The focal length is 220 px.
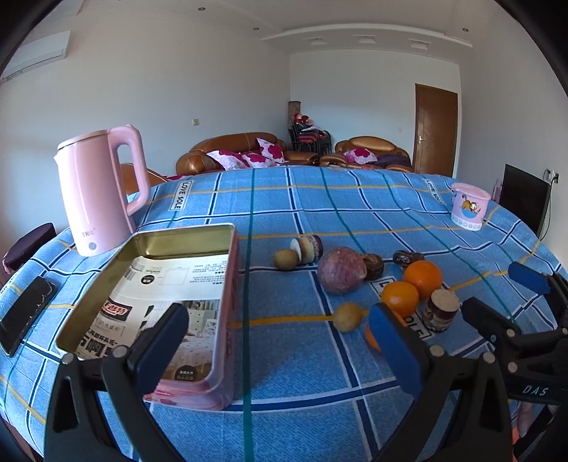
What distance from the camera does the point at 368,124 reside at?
348.1 cm

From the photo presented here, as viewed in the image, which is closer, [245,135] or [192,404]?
[192,404]

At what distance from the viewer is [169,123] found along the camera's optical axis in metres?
2.051

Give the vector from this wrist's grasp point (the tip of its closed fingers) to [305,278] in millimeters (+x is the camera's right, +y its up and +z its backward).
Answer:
(32, -5, -111)

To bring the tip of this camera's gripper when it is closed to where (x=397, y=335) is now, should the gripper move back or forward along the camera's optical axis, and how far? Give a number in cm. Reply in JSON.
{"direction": "back", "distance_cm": 5.6}

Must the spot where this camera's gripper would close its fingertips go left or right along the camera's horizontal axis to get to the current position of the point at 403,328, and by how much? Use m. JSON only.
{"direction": "right", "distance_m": 0.055}

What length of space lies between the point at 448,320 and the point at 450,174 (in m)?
4.598

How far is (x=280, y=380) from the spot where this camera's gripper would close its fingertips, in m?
0.066

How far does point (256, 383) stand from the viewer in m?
0.135

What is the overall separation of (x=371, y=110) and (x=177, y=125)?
3433 mm

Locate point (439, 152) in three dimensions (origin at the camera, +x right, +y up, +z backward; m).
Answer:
(3.112, 1.731, -3.047)

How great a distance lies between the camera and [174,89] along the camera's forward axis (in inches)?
75.15

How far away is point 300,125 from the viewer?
3.679 m

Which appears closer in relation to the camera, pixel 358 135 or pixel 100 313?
pixel 100 313

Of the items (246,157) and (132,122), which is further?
(246,157)

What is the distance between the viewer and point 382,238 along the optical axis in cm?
31.4

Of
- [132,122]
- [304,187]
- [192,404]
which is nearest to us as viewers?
[192,404]

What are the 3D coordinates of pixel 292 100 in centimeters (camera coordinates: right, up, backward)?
(32.1, 312.0, -399.6)

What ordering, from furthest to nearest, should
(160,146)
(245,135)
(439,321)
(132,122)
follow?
(245,135), (160,146), (132,122), (439,321)

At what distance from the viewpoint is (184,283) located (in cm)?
23.4

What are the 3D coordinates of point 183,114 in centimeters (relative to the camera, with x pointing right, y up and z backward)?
(-117.4, 159.7, -217.4)

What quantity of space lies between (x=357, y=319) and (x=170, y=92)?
2862mm

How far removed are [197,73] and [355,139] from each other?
2871 millimetres

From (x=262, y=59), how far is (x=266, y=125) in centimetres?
136.5

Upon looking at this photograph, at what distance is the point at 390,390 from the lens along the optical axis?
116mm

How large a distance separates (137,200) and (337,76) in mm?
4627

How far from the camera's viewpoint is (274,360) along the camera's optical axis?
0.152m
